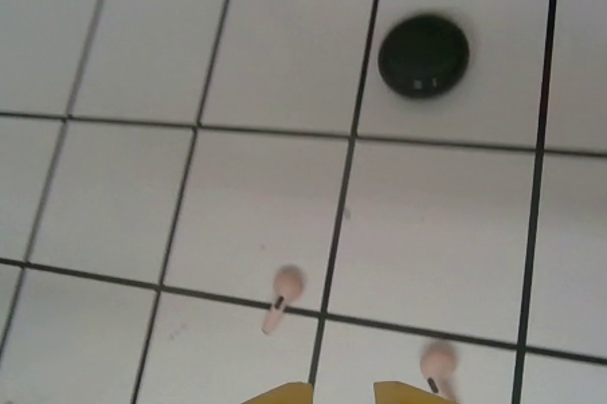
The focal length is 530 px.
i wonder if the black disc is wider than 7 cm
Write 1 for yes and 0 for no. 0
